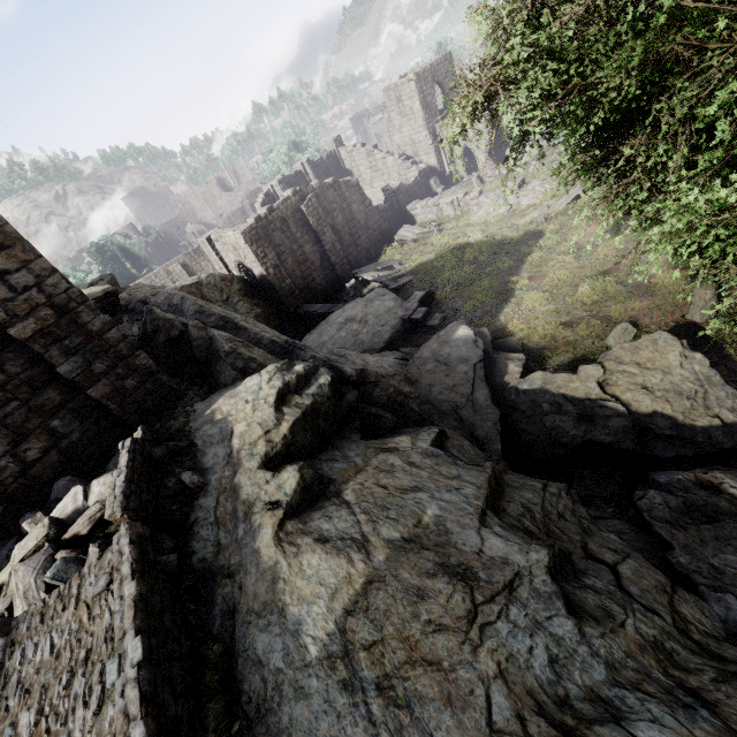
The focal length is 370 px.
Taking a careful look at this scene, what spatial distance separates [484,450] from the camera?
8.94 metres

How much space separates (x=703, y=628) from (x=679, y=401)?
6000mm

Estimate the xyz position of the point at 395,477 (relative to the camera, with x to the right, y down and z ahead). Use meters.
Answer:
(0.42, 1.67, 5.66)

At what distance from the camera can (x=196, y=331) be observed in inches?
418

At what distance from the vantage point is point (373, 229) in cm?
3006

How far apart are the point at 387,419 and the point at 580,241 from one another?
50.8 ft

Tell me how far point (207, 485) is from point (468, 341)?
10.1 meters

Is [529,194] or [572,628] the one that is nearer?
[572,628]

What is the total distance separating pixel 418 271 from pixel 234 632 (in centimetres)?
2263

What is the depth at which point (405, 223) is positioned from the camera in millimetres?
32469

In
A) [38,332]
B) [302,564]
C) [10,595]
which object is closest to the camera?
[302,564]

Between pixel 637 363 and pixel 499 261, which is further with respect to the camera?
pixel 499 261

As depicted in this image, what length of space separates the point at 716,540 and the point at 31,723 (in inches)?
303

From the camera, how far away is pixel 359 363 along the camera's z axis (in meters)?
12.8

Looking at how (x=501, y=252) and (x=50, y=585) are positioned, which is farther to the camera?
(x=501, y=252)

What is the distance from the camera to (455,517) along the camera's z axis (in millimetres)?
4512

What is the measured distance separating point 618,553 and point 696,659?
1.22 meters

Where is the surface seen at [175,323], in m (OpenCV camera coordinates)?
(-5.57, -1.31, 10.63)

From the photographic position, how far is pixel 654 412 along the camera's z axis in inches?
324

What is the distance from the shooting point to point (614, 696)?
2.93 m

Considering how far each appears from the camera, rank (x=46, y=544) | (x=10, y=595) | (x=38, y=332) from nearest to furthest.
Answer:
(x=10, y=595), (x=46, y=544), (x=38, y=332)

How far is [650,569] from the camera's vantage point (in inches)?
161

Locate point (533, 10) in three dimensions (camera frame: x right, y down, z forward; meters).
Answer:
(3.55, -7.67, 7.91)
